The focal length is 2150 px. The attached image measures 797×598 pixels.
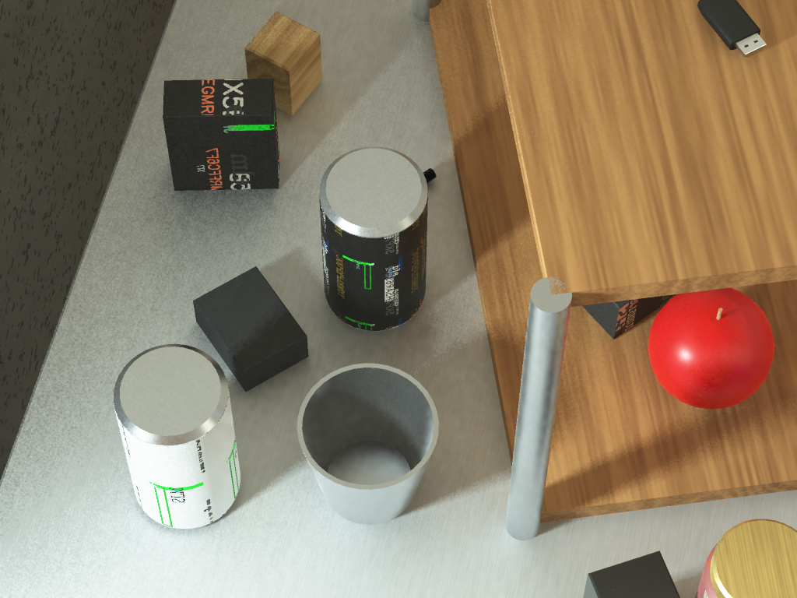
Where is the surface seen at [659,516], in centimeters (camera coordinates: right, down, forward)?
(16.1, 13.4, 132.6)

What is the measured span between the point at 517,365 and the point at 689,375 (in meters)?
0.12

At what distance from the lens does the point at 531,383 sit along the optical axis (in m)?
1.15

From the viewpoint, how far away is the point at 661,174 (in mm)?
1121

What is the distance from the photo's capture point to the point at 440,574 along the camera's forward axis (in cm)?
130.6

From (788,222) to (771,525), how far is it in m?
0.20

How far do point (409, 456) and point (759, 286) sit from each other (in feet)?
0.84

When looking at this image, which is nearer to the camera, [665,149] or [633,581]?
[665,149]

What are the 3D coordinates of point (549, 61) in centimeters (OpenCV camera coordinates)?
(8.1, -12.8, 115.8)

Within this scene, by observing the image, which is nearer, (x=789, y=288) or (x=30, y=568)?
(x=30, y=568)

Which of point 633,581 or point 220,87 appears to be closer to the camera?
point 633,581

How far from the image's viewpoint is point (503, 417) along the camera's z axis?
135.8 cm

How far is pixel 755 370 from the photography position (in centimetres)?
130.1

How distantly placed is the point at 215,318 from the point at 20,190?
31.2 cm

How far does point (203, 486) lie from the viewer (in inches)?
50.10

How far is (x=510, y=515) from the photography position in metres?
1.30

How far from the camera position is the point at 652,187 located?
111.7 centimetres
